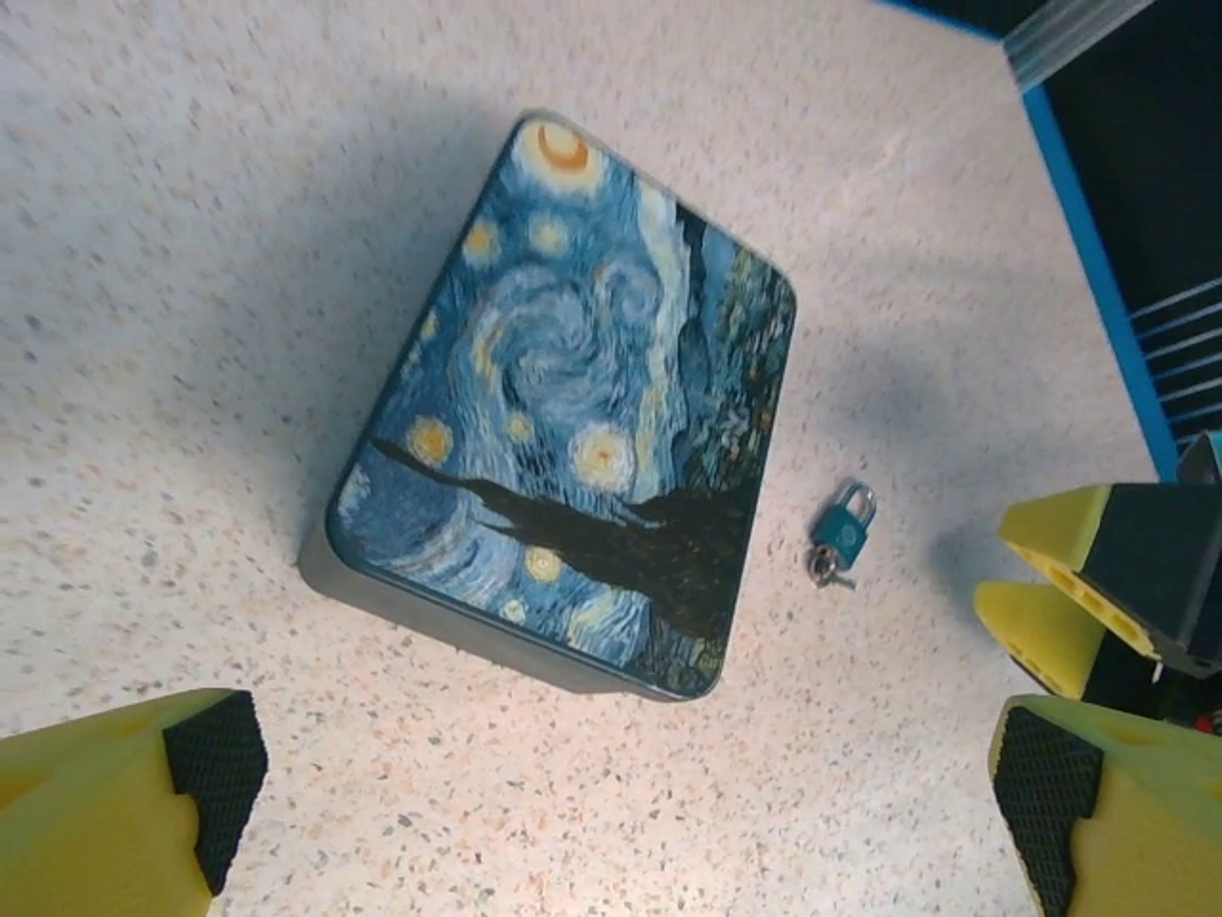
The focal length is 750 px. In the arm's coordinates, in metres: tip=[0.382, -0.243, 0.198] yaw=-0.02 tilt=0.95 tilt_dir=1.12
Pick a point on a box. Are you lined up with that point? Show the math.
Box: at (541, 507)
Going straight down, the gripper lands at: (340, 727)
Gap right in the picture ≈ 0.035 m
Gap up in the picture ≈ 0.062 m
Picture right, in the arm's axes = (cos(yaw), sin(yaw)) = (cos(-0.02), sin(-0.02)) = (1.000, -0.020)
Picture up, in the arm's axes = (-sin(yaw), cos(yaw)) = (0.020, 1.000)
Move = gap right × picture right + gap up × picture up = 0.035 × (1.000, -0.020) + 0.062 × (0.020, 1.000) = (0.036, 0.061) m
New position = tip + move = (0.382, -0.243) + (0.036, 0.061) = (0.418, -0.182) m
Distance to move = √(0.036² + 0.061²) = 0.071 m
Lined up (within 0.02 m)? 0.071 ≥ 0.02, so no
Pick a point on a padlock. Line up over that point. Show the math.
Padlock: at (837, 539)
Going straight down, the gripper lands at: (340, 727)
Gap right in the picture ≈ 0.220 m
Gap up in the picture ≈ 0.089 m
Picture right, in the arm's axes = (cos(yaw), sin(yaw)) = (cos(-0.02), sin(-0.02)) = (1.000, -0.020)
Picture up, in the arm's axes = (-sin(yaw), cos(yaw)) = (0.020, 1.000)
Move = gap right × picture right + gap up × picture up = 0.220 × (1.000, -0.020) + 0.089 × (0.020, 1.000) = (0.222, 0.085) m
New position = tip + move = (0.382, -0.243) + (0.222, 0.085) = (0.604, -0.158) m
Distance to move = √(0.222² + 0.085²) = 0.238 m
Lined up before the move (within 0.02 m)? 0.238 ≥ 0.02, so no
